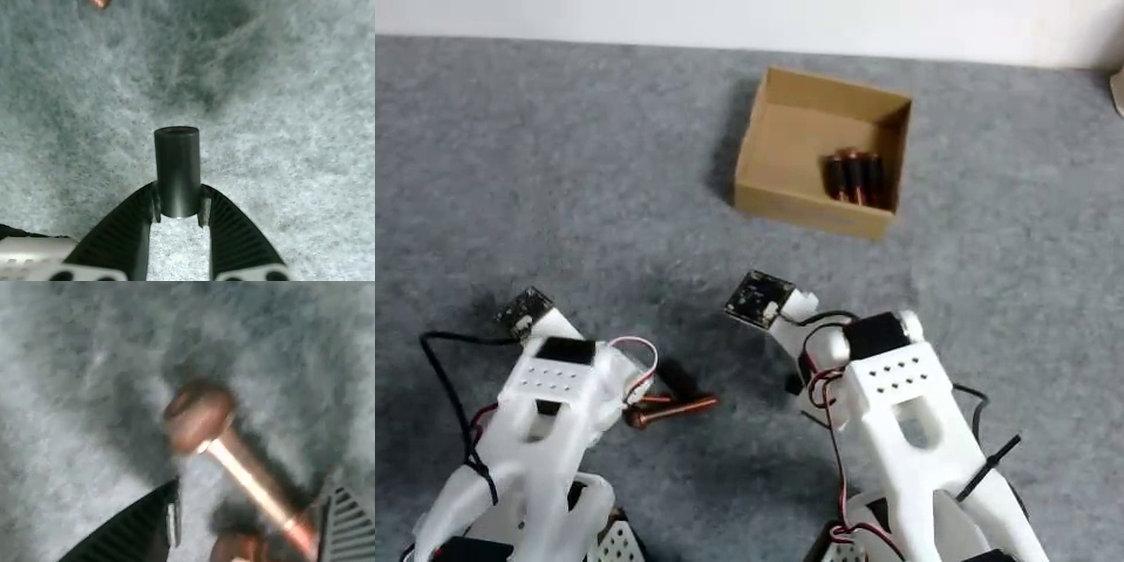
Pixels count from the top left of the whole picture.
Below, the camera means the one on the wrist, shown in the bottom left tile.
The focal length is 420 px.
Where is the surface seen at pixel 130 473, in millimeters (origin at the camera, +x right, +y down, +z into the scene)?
(-17, 15, 122)

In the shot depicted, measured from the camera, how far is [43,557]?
0.445 ft

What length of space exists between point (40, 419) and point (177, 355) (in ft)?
0.140

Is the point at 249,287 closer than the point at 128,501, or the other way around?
the point at 249,287

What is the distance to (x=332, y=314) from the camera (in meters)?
0.102

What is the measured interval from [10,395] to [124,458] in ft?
0.115

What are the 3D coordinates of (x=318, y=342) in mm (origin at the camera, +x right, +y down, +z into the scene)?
(33, -20, 105)

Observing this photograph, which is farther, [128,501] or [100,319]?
[128,501]

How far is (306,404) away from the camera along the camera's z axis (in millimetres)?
112

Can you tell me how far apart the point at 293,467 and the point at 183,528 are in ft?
0.127

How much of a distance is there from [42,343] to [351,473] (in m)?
0.092

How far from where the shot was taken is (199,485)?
4.84 inches

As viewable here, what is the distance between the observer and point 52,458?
121 mm

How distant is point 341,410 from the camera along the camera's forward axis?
0.112 m

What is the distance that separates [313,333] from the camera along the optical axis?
0.342 feet

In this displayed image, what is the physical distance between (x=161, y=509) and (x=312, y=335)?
0.203 ft

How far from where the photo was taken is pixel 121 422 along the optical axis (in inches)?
4.55

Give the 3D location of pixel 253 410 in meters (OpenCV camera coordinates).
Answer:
(0.018, -0.003, 0.113)

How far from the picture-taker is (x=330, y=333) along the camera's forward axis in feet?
0.342

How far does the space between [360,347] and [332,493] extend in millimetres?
40
